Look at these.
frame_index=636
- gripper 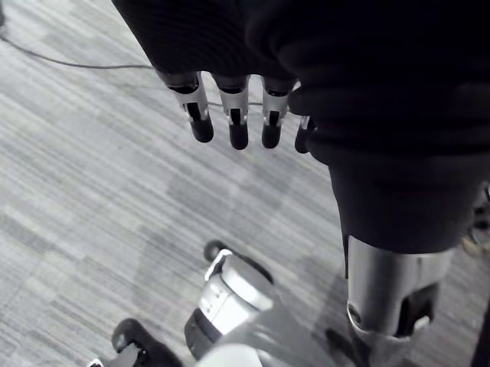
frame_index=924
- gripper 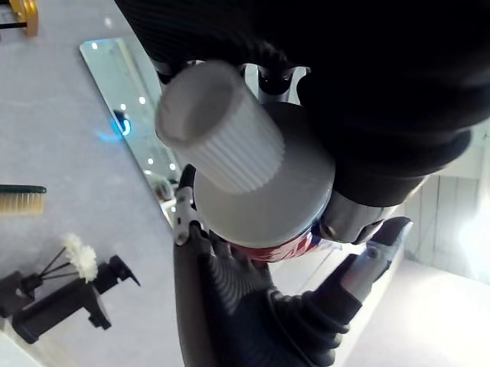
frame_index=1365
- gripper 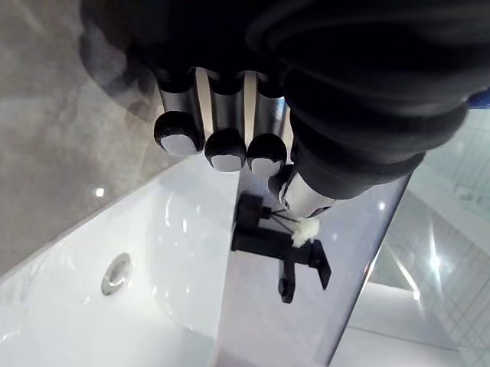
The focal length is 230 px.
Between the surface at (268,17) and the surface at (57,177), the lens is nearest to the surface at (268,17).
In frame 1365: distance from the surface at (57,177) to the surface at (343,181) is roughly 0.118m
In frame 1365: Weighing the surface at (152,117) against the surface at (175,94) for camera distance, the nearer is the surface at (175,94).
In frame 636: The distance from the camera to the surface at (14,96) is 0.582m.
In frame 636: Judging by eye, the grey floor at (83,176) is 0.575m from the camera.
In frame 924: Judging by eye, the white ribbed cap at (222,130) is 0.063m from the camera.
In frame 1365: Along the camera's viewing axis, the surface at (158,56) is 0.085m out.
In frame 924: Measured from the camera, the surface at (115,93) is 0.513m away.
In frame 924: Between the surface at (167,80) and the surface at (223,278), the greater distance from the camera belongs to the surface at (223,278).
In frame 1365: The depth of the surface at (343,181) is 0.085m.
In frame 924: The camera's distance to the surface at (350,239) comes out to 0.099m.
